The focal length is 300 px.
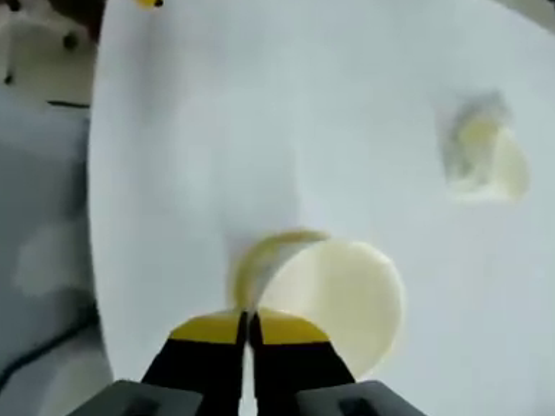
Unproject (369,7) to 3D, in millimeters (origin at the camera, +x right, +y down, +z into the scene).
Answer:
(122, -242, 305)

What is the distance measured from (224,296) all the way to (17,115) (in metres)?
0.227

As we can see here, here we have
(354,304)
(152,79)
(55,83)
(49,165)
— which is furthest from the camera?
(55,83)

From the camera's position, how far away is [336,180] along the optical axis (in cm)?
27.3

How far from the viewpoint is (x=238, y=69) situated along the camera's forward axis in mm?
264

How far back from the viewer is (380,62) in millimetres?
297

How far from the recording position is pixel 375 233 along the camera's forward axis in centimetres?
27.6

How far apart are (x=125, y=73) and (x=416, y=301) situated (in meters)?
0.368

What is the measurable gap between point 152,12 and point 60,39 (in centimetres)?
114.9

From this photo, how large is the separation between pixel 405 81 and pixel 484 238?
8.25 inches

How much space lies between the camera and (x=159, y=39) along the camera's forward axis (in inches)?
9.91

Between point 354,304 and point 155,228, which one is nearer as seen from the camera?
point 354,304

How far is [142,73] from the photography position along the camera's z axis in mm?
246

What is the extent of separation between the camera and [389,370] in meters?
0.269

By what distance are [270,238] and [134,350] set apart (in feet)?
0.520

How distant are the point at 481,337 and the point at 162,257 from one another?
15.08 inches

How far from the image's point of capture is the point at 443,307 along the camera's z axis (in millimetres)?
287

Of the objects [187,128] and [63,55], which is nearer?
[187,128]

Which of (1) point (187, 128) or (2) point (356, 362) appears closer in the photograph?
(2) point (356, 362)

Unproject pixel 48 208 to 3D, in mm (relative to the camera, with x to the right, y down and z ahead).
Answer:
(-199, 6, 211)

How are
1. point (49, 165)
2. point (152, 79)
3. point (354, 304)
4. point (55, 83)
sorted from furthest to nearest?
point (55, 83) → point (152, 79) → point (49, 165) → point (354, 304)

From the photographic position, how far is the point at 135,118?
0.242 meters

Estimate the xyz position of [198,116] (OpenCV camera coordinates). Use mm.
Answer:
(-69, -80, 253)
